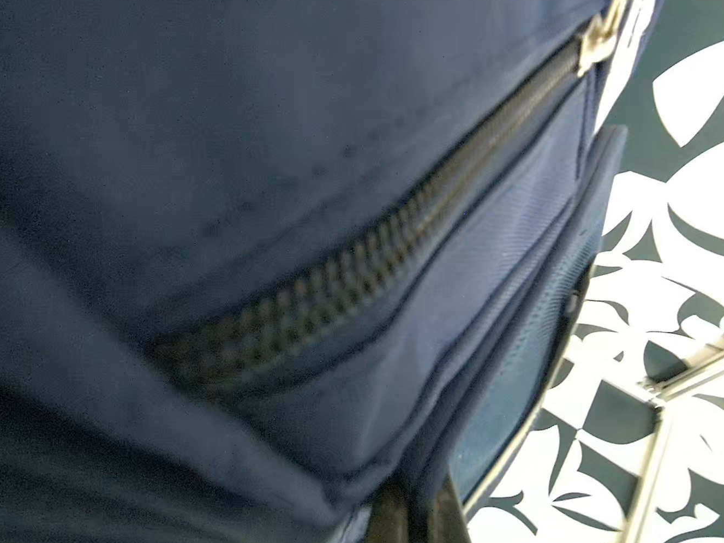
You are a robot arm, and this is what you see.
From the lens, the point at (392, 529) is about 2.7 inches away.
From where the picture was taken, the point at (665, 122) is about 15.2 inches away.
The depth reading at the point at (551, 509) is 27.3 inches.
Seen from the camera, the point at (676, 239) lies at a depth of 18.6 inches.
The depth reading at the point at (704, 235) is 17.5 inches.
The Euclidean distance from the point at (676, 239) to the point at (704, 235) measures 1.3 inches.
